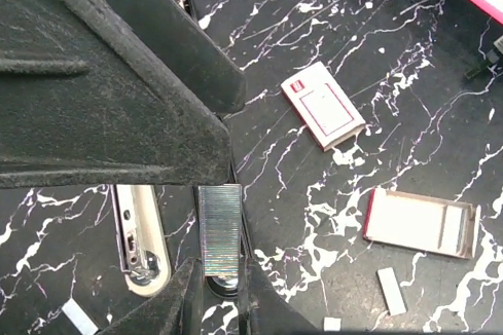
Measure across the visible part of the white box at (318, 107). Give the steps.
Real size: about 4.0 cm
Endpoints: (302, 119), (343, 91)
Size in pixels = sqrt((343 - 302)^2 + (119 - 91)^2) = 50 px
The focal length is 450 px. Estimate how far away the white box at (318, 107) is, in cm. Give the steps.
Distance = focal length * real size / size in pixels = 450 * 4.0 / 50 = 36.0 cm
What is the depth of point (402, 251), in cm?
32.7
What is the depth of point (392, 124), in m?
0.36
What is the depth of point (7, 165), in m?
0.09
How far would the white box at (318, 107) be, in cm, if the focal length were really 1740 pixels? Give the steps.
Distance = focal length * real size / size in pixels = 1740 * 4.0 / 50 = 139.2 cm
